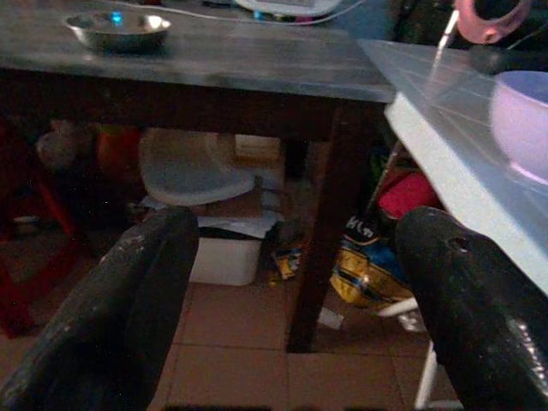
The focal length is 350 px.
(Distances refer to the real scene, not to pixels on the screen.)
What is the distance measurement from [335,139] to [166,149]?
2.229 feet

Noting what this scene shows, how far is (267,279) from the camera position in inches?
42.62

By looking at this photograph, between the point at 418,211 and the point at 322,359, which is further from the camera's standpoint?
the point at 322,359

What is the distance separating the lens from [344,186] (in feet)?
1.800

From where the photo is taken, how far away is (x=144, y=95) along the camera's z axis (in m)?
0.445

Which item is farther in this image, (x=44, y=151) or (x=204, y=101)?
(x=44, y=151)

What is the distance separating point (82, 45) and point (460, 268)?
0.522m

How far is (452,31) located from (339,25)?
0.776 ft

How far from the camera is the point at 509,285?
0.211 feet

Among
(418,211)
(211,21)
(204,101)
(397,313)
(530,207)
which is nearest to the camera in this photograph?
(418,211)

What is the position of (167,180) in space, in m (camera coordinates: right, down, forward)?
(-0.289, -0.067, 0.924)

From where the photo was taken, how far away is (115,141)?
1.056m

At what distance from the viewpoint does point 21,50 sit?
0.414 meters

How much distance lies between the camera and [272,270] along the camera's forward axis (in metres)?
1.095

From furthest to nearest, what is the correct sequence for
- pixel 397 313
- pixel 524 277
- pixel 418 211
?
pixel 397 313
pixel 418 211
pixel 524 277

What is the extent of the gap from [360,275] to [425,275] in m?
0.829

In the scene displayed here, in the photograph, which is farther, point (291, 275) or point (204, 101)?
point (291, 275)

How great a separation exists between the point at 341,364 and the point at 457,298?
920mm

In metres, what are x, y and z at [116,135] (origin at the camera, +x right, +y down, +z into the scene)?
(-0.484, -0.213, 1.056)

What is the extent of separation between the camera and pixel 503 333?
6.0 centimetres

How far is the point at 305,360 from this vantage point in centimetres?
89.4

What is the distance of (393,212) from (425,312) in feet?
3.035

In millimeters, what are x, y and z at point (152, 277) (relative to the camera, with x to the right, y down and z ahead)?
(-25, 14, 69)
